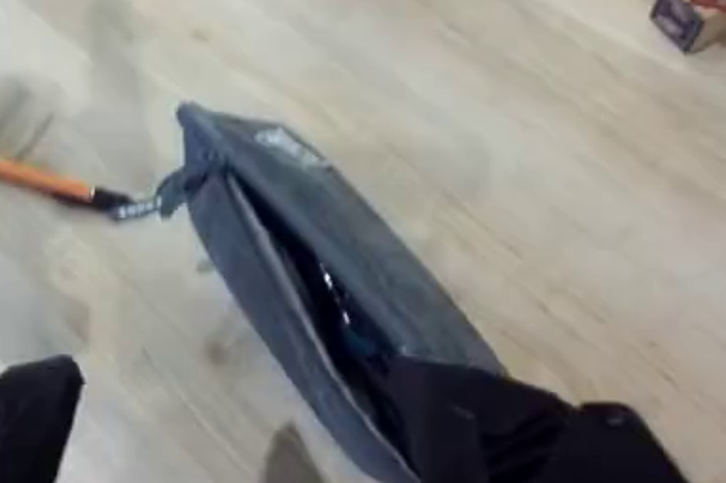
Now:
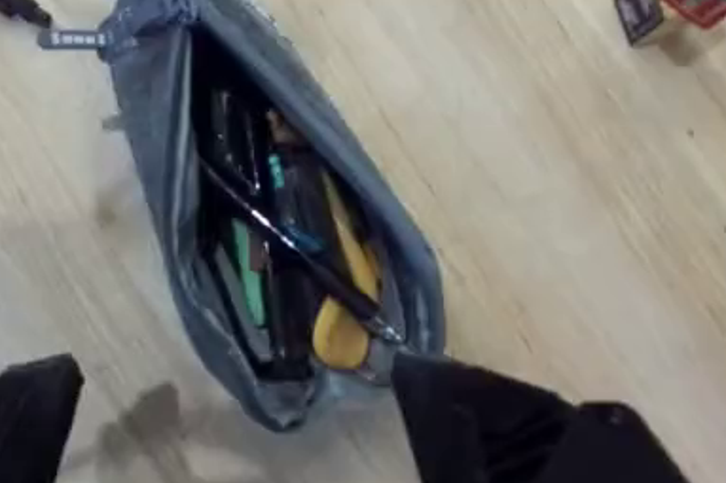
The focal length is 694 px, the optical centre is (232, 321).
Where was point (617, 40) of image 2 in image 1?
[669, 54]
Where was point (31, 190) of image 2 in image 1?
[151, 347]
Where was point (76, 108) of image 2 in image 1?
[175, 269]
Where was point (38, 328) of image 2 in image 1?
[179, 467]
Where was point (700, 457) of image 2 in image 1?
out of view
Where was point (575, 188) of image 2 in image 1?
[672, 207]
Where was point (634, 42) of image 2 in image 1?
[688, 50]
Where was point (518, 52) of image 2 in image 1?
[566, 98]
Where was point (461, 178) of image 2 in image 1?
[543, 232]
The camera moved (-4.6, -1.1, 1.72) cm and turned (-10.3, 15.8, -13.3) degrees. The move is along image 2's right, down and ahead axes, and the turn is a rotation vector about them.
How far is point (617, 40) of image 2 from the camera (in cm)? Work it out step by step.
Match in image 1: (669, 54)
Lens distortion: small
Corrected for the turn = (669, 54) rotated by (10.3, -15.8, 13.3) degrees = (515, 31)
Shift in x = 515 − 617 = -102 px
Pixels from centre = 515 − 232 = 283 px
Depth = (focal length × move right − pixels from centre × move ahead) ÷ shift = (694 × (-4.6) − 283 × 1.72) ÷ (-102) = (-3192.4 − 486.76) ÷ (-102) = -3679.16 ÷ (-102) = 36.1 cm
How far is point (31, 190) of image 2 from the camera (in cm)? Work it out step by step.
Match in image 1: (151, 347)
Lens distortion: small
Corrected for the turn = (151, 347) rotated by (10.3, -15.8, 13.3) degrees = (-45, 174)
Shift in x = -45 − 31 = -76 px
Pixels from centre = -45 − 232 = -277 px
Depth = (focal length × move right − pixels from centre × move ahead) ÷ shift = (694 × (-4.6) − (-277) × 1.72) ÷ (-76) = (-3192.4 − (-476.44)) ÷ (-76) = -2715.96 ÷ (-76) = 35.7 cm
